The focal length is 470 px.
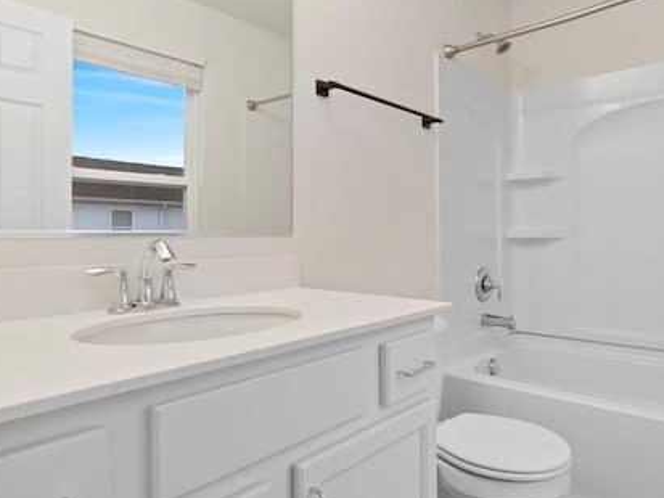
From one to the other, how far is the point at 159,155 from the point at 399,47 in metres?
1.09

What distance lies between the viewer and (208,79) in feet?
4.28

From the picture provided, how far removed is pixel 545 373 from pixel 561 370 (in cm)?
8

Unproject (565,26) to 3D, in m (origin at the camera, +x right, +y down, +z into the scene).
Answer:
(1.28, -1.22, 2.44)

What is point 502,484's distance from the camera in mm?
1246

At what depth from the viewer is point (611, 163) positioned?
2.29 meters

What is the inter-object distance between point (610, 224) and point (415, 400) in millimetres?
1821

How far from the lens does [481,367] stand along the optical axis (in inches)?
83.7

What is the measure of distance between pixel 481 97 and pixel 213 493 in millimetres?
2195

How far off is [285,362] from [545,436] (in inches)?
40.7

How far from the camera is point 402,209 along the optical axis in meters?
1.86

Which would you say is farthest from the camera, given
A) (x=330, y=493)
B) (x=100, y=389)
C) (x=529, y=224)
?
(x=529, y=224)

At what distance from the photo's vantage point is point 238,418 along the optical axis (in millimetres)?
693

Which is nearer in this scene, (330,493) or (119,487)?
(119,487)

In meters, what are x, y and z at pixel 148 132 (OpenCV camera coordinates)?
(-0.45, -0.29, 1.21)

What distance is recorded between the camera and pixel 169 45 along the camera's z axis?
123 centimetres

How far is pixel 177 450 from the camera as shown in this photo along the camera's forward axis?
627mm

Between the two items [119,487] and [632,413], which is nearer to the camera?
[119,487]

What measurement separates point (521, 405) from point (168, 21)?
5.57ft

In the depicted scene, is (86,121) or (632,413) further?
(632,413)

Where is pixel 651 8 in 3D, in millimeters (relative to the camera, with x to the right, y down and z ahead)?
(1582, -1187, 2158)

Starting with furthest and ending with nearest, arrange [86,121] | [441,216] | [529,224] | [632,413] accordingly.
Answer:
1. [529,224]
2. [441,216]
3. [632,413]
4. [86,121]

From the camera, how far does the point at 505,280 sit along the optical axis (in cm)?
254
